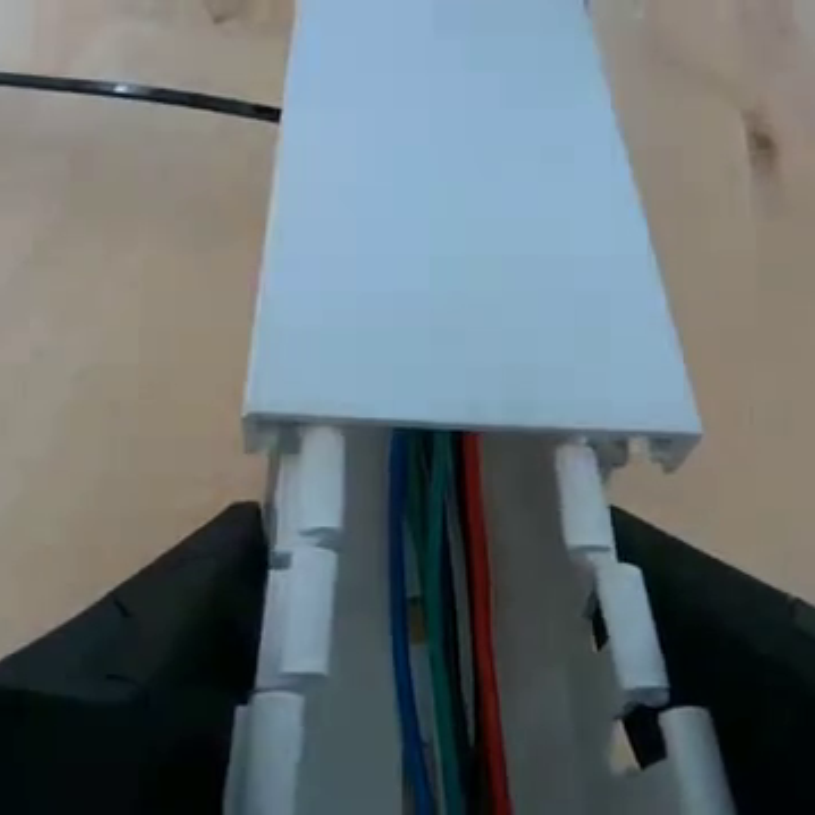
Q1. TCP to the plain white cover near (464, 309), side/vertical/depth components? Roughly is fine. Reply in plain English.
A1. To land the fingertips on the plain white cover near (464, 309), translate the gripper 0 centimetres to the right, 4 centimetres up and 0 centimetres back.

